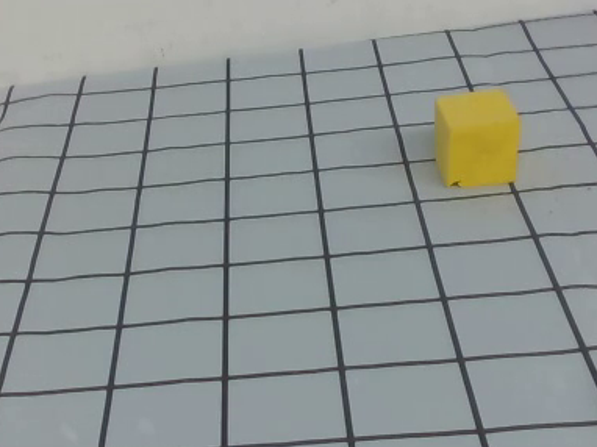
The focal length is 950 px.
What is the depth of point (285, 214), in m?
0.50
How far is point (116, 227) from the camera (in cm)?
50.8
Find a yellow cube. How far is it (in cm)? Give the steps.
Pixel: (479, 125)
Edges: (477, 92), (477, 185)
Apparent size = 185 − 92 = 93 px
Physical size ≈ 4.8 cm
Depth = focal length × physical size ÷ apparent size = 950 × 4.8 ÷ 93 = 49.0 cm
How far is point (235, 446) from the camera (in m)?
0.37
